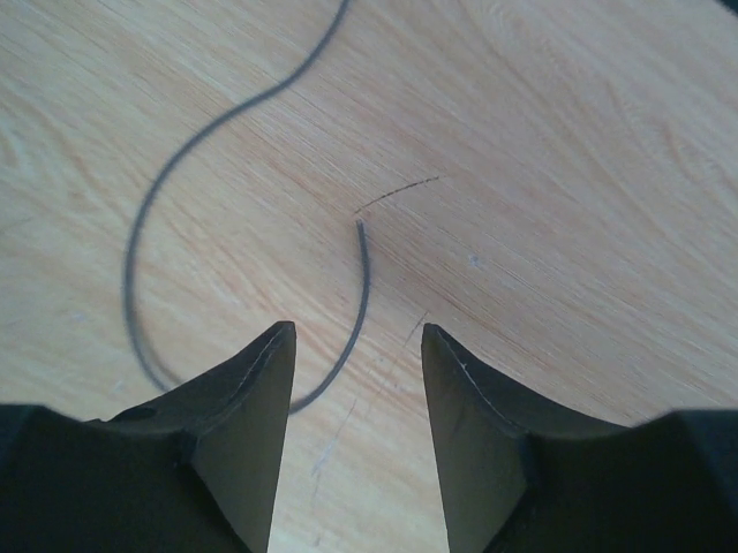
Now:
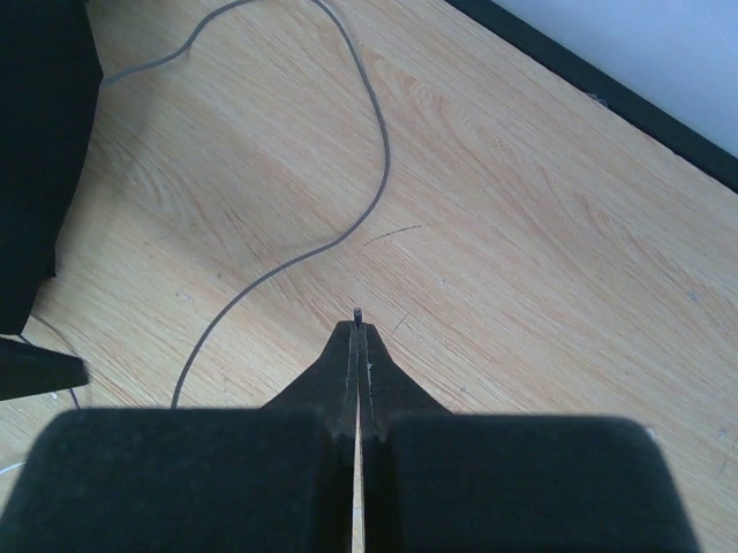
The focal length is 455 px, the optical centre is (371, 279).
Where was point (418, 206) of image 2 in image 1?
[431, 148]
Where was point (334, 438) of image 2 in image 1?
on the gripper
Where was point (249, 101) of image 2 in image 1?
out of view
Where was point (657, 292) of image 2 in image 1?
out of view
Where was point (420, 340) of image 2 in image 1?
hidden
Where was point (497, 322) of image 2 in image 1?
[553, 312]
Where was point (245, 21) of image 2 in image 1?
out of view
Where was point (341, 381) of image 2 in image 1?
on the gripper
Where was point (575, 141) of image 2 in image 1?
[653, 38]
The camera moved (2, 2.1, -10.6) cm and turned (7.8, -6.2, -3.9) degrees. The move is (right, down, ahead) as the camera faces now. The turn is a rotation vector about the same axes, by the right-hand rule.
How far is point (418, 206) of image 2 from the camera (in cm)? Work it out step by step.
In image 1: (431, 148)
Lens distortion: small
Without the rotation = (431, 148) rotated by (-7.8, 6.2, 3.9) degrees = (486, 217)
Disparity in x = 486 - 418 = 68 px
Pixels from centre = 486 - 371 = 115 px
Depth = (focal length · move right - pixels from centre · move ahead) / disparity = (455 · 2 - 115 · (-10.6)) / 68 = (910 - (-1219)) / 68 = 2129 / 68 = 31.3 cm
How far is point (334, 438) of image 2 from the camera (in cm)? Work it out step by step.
In image 1: it moves with the camera, so can't triangulate
Estimated depth ≈ 4.1 cm
